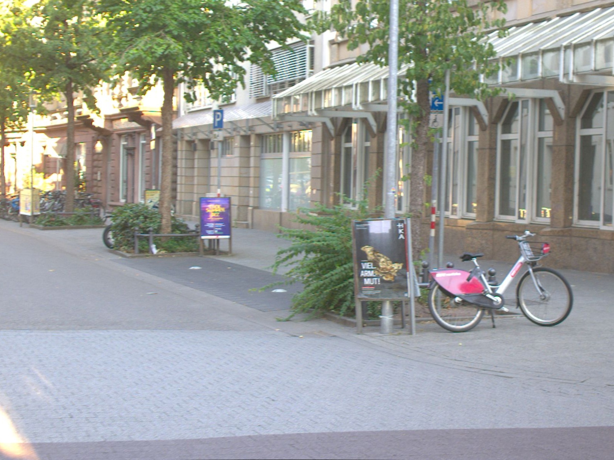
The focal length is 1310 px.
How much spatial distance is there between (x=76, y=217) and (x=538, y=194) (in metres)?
21.5

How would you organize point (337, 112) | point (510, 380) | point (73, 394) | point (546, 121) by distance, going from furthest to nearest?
point (337, 112)
point (546, 121)
point (510, 380)
point (73, 394)

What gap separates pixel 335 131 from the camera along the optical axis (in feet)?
111

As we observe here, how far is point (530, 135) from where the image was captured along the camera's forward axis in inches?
952

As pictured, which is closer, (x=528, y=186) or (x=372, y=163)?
(x=528, y=186)

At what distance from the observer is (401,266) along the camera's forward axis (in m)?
14.3

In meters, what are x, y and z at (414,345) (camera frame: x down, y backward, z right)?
(1.18, -13.54, 1.10)

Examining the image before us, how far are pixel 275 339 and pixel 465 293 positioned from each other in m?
2.15

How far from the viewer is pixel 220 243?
1149 inches

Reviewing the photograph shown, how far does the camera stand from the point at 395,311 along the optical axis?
15930 mm

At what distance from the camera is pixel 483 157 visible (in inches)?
1047

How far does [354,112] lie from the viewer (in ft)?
99.8

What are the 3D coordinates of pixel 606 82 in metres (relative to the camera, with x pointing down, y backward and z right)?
(-2.13, -19.25, 4.36)

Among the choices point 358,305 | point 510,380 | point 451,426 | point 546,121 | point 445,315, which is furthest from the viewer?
point 546,121

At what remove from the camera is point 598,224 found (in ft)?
72.5

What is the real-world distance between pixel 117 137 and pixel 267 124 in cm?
2103

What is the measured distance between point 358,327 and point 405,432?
676 cm

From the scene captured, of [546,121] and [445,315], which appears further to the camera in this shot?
[546,121]

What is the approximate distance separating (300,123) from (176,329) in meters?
22.9

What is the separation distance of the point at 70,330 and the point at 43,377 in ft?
11.5

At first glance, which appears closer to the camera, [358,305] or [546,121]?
[358,305]

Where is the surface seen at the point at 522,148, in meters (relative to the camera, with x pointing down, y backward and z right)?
(-1.55, -25.25, 4.12)

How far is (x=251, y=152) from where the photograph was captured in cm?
4193
